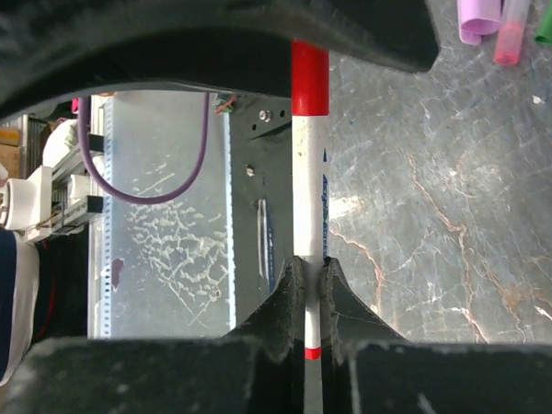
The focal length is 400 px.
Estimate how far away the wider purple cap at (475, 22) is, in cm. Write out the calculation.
Physical size: about 2.2 cm
Edge pixels: (458, 22), (500, 22)
Apparent size = 500 - 458 = 42 px
Depth = focal length * physical size / apparent size = 400 * 2.2 / 42 = 21.0 cm
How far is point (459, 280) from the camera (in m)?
0.23
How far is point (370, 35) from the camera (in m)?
0.09
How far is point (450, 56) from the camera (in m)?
0.24
